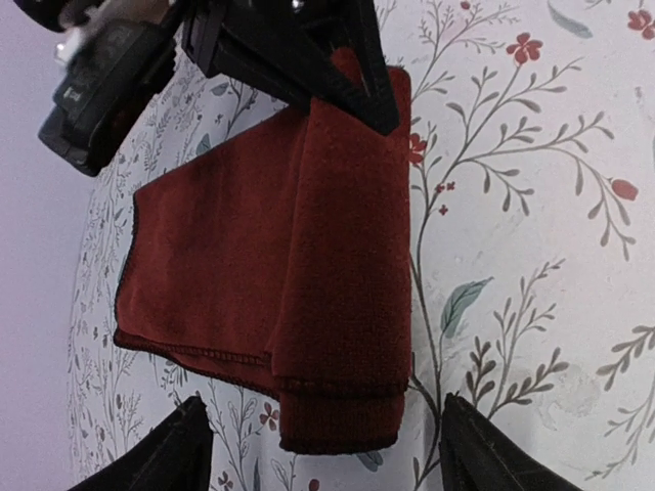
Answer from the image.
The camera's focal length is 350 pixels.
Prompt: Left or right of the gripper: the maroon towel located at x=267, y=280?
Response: left

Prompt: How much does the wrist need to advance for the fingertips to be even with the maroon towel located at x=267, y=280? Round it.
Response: 8 centimetres

